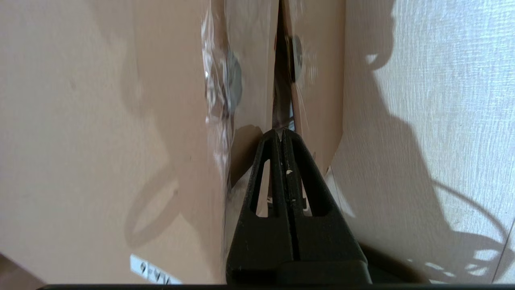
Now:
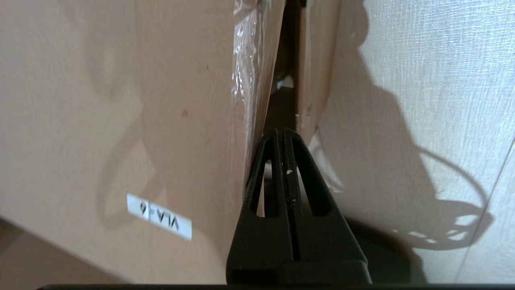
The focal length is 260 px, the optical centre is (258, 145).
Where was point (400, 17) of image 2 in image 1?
[403, 51]
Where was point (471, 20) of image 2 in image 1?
[474, 56]
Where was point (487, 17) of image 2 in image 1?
[490, 53]
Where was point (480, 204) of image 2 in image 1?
[500, 239]
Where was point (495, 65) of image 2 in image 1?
[503, 99]
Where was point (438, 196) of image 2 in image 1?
[453, 227]
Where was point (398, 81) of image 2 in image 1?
[405, 112]
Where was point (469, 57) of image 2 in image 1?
[475, 90]
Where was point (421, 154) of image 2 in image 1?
[431, 184]
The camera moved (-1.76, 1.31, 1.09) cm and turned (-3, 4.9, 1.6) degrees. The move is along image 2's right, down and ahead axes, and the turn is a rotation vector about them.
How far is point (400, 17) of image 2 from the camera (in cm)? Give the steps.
Same point in image 1: (403, 51)
Lens distortion: small
With the camera's turn undone = (403, 51) rotated by (3, -4.9, -1.6) degrees = (375, 36)
Disparity in x = 375 − 400 = -25 px
Pixels from centre = 375 − 258 = 117 px
Depth = (focal length × move right − pixels from centre × move ahead) / disparity = (260 × (-1.76) − 117 × 1.09) / (-25) = (-457.6 − 127.53) / (-25) = -585.13 / (-25) = 23.4 cm
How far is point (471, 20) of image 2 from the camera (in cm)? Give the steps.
Same point in image 1: (474, 56)
Lens distortion: small
With the camera's turn undone = (474, 56) rotated by (3, -4.9, -1.6) degrees = (440, 41)
Disparity in x = 440 − 471 = -31 px
Pixels from centre = 440 − 258 = 182 px
Depth = (focal length × move right − pixels from centre × move ahead) / disparity = (260 × (-1.76) − 182 × 1.09) / (-31) = (-457.6 − 198.38) / (-31) = -655.98 / (-31) = 21.2 cm
